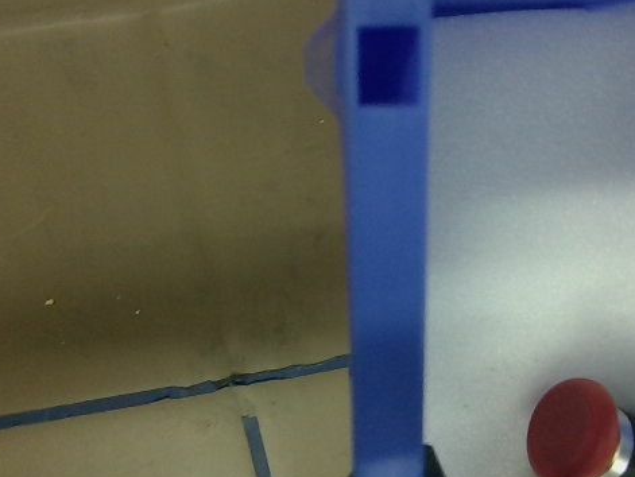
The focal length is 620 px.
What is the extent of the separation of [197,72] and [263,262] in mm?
118

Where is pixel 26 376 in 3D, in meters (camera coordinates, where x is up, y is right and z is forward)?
(-0.088, -0.185, 0.404)

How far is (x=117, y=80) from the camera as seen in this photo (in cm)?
35.6

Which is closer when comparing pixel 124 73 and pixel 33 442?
pixel 124 73

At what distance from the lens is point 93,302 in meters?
0.392

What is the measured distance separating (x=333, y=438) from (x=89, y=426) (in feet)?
0.532

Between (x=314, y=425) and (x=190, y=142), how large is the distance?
0.672 ft

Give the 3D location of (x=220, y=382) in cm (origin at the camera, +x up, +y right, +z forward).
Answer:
(-9.5, -6.4, 41.2)

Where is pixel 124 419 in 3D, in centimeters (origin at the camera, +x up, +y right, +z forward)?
(-12.0, -12.7, 41.6)

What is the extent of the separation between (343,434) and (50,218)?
0.234 m

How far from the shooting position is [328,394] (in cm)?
41.7

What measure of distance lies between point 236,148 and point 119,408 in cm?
18.9

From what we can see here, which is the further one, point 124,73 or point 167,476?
point 167,476

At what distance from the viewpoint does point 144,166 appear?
0.370 m

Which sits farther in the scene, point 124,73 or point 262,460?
point 262,460

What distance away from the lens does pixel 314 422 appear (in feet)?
1.389

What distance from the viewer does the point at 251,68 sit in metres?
0.357

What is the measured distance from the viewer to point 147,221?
1.244 feet

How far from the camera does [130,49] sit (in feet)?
1.154

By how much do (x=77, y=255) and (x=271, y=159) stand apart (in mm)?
131

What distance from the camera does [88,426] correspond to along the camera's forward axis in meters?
0.416
